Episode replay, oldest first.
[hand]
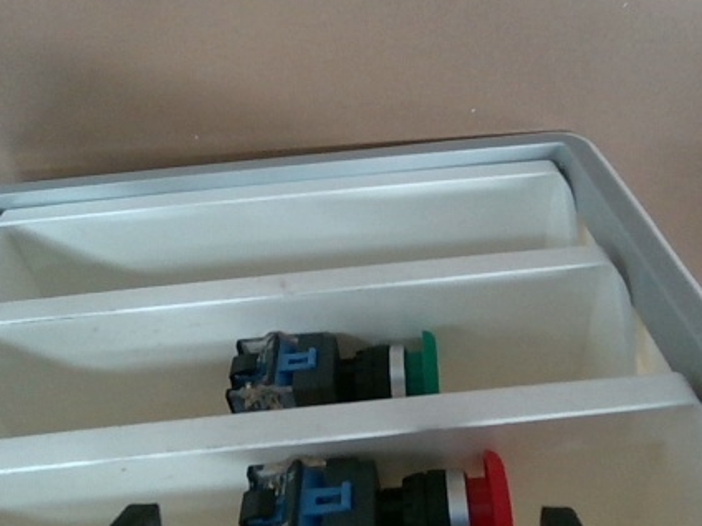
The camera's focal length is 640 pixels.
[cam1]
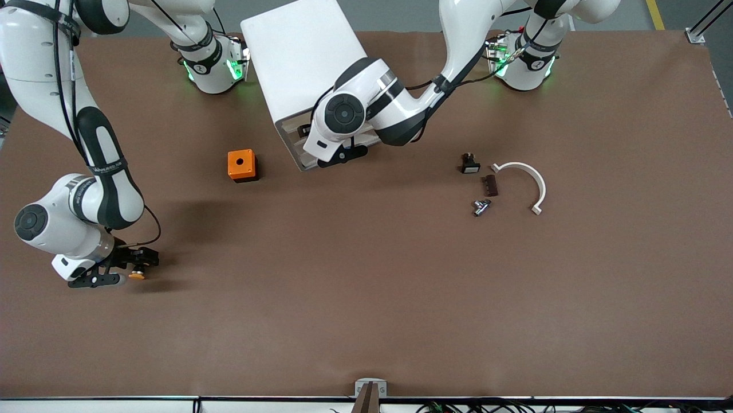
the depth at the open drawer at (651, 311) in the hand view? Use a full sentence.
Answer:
From where the picture was taken, the open drawer at (651, 311) in the hand view is about 210 millimeters away.
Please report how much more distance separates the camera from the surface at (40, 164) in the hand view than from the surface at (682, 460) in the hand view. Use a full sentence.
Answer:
Seen from the camera, the surface at (40, 164) in the hand view lies further off than the surface at (682, 460) in the hand view by about 129 millimeters.
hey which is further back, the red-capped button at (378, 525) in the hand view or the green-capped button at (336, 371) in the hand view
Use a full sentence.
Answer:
When the red-capped button at (378, 525) in the hand view and the green-capped button at (336, 371) in the hand view are compared by camera distance, the farther is the green-capped button.
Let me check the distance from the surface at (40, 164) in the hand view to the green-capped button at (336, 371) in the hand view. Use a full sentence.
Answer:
The surface at (40, 164) in the hand view and the green-capped button at (336, 371) in the hand view sit about 177 millimeters from each other.
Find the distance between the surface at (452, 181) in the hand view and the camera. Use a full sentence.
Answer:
From where the picture was taken, the surface at (452, 181) in the hand view is about 282 millimeters away.
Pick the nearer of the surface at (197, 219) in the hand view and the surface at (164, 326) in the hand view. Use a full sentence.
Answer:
For the surface at (197, 219) in the hand view versus the surface at (164, 326) in the hand view, closer to the camera is the surface at (164, 326) in the hand view.
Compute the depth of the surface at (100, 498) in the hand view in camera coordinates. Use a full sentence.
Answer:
From the look of it, the surface at (100, 498) in the hand view is 189 millimeters from the camera.
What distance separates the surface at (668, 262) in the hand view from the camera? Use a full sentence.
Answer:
The camera is separated from the surface at (668, 262) in the hand view by 214 millimeters.
